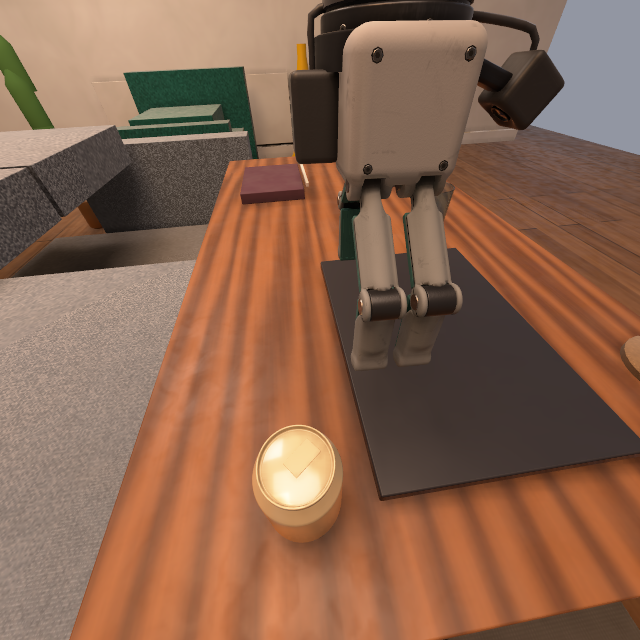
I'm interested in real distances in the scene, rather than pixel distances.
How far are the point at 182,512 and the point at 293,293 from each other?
31.9 centimetres

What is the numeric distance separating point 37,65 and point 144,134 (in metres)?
1.487

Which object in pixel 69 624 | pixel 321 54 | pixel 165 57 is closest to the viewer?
pixel 321 54

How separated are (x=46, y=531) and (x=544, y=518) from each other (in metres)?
0.498

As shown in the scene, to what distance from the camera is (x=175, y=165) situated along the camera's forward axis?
57.05 inches

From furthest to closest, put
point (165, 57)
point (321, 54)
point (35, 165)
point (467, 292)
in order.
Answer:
1. point (165, 57)
2. point (35, 165)
3. point (467, 292)
4. point (321, 54)

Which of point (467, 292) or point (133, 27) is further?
point (133, 27)

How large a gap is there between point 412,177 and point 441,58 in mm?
39

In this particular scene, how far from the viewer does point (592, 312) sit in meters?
0.416

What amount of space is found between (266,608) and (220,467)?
114 mm

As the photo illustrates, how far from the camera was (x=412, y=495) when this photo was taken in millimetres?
251

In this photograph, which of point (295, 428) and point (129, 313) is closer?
point (295, 428)

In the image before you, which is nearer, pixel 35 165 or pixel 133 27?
pixel 35 165

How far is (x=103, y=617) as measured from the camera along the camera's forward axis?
0.673 feet

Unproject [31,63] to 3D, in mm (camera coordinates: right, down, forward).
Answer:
(-2198, -1955, 2139)

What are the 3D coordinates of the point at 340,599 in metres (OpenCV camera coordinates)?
(0.015, 0.207, 0.208)

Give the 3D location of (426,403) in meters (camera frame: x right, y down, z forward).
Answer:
(0.115, 0.090, 0.303)

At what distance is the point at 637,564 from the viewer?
216 millimetres

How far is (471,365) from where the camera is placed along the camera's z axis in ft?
1.104

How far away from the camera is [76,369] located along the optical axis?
465 millimetres

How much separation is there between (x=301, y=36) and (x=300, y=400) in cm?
303.6

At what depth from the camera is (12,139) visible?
1.073m

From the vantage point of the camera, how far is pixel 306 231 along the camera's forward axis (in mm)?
632
